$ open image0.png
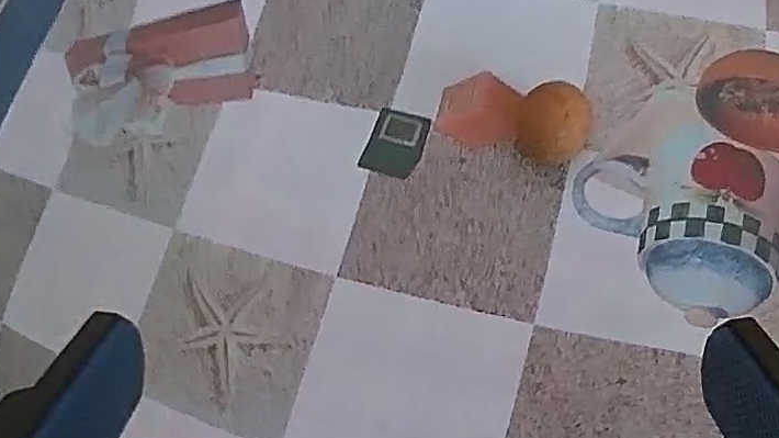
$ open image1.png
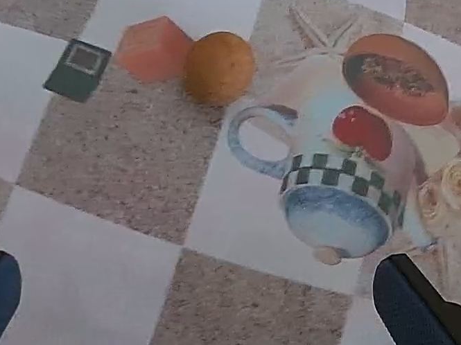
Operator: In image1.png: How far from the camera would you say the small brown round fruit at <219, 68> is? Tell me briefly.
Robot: Looks like 146 mm.
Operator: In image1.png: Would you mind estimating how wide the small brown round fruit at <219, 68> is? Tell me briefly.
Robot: 25 mm wide.
